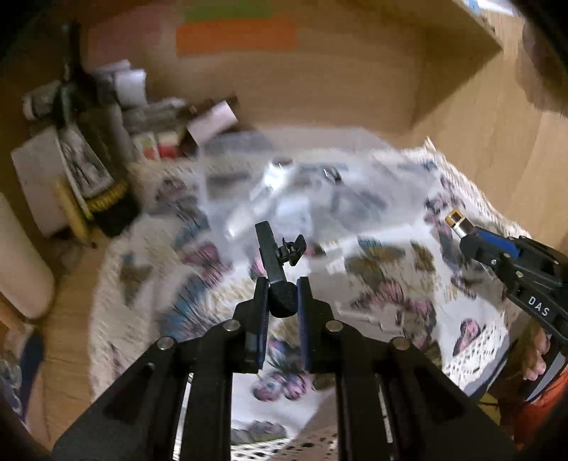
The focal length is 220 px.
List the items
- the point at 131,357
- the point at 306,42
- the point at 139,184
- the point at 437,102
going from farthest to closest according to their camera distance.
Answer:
1. the point at 437,102
2. the point at 306,42
3. the point at 139,184
4. the point at 131,357

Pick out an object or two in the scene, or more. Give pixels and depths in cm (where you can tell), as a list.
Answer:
- lighter (456, 219): 15.3 cm
- small clip (278, 262)
- clear plastic bin (284, 170)

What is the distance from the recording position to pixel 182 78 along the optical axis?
0.901 feet

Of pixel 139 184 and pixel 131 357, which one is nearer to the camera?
pixel 131 357

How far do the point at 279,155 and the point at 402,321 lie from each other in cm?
28.6

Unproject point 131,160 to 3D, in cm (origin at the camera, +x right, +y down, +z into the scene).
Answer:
(-20.7, -9.4, 23.2)

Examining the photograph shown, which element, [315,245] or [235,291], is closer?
[235,291]

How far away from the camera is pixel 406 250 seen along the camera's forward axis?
0.23m

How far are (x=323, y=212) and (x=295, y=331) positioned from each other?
106 mm

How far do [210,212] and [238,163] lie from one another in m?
0.18

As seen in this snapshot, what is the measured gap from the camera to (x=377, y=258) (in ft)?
0.71

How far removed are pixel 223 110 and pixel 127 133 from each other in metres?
0.14

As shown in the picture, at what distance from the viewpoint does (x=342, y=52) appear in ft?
1.00

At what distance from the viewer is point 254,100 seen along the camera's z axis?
343 mm

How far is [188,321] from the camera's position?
0.16 meters

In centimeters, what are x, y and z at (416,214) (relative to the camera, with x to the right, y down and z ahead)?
(17.7, -2.0, 25.3)

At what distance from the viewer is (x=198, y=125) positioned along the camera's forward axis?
0.28 metres

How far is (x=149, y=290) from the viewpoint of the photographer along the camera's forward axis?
0.563ft
